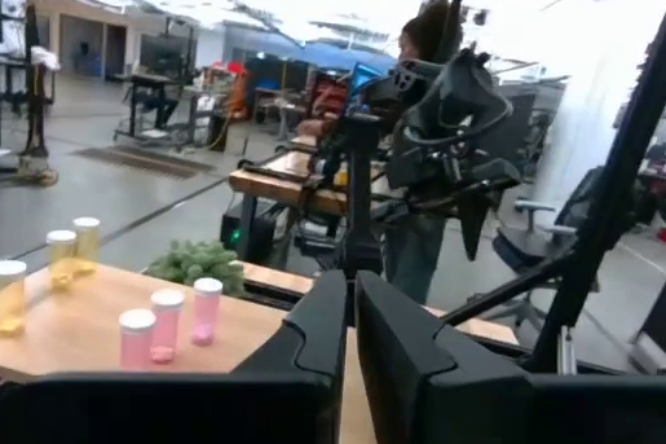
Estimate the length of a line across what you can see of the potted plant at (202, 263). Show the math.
True size ≈ 12.2 cm
Edges: (164, 255), (242, 273)
Size in pixels = √((242 − 164)² + (273 − 255)²) = 80 px
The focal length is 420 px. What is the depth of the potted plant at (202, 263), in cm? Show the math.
Depth = focal length × true size / size in pixels = 420 × 12.2 / 80 = 64.0 cm
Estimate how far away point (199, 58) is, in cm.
527.0
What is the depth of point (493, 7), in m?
4.62
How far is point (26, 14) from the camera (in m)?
3.62
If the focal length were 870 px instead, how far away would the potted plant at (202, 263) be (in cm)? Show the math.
Depth = focal length × true size / size in pixels = 870 × 12.2 / 80 = 132.7 cm
